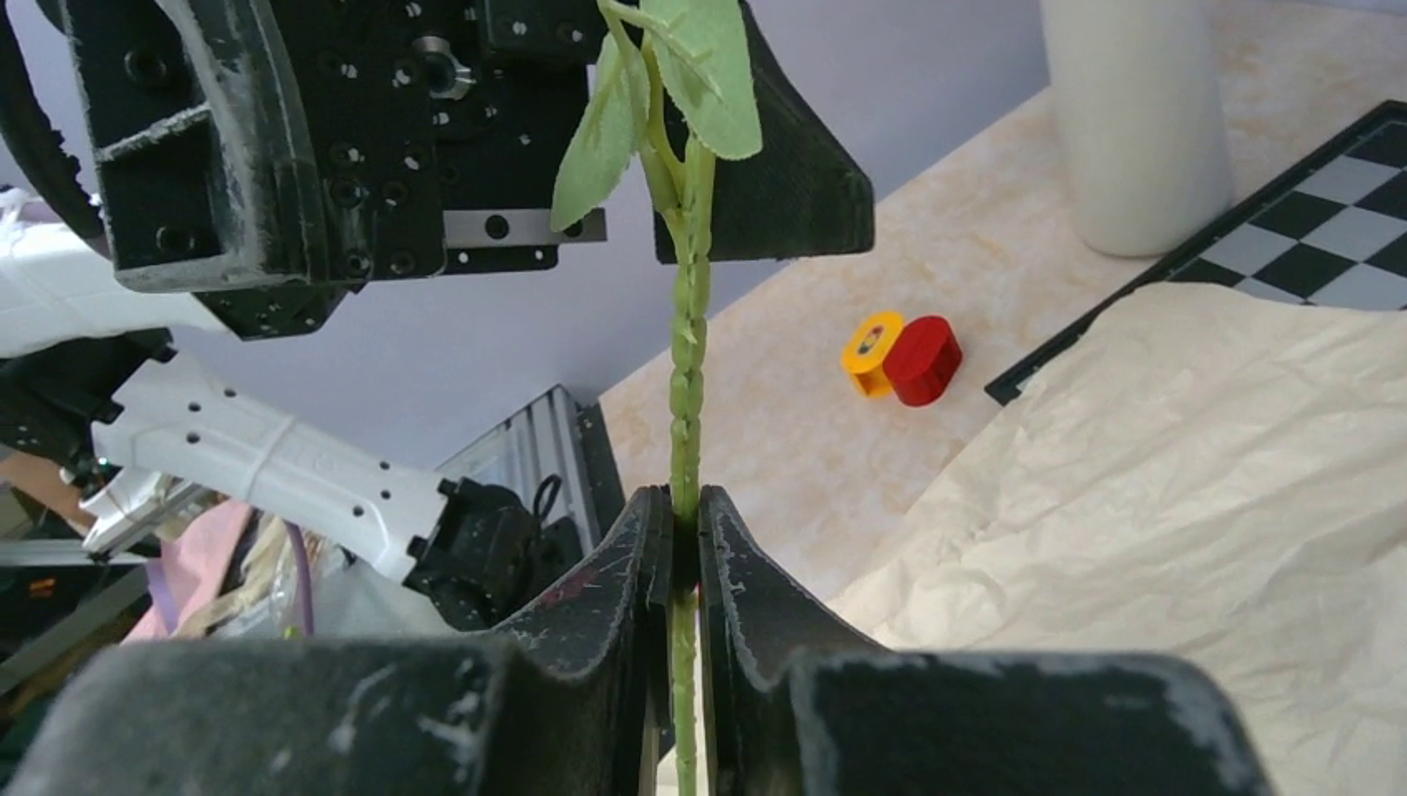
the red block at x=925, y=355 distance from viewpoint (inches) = 20.2
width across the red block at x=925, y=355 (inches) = 1.9
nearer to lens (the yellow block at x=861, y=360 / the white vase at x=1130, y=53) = white vase
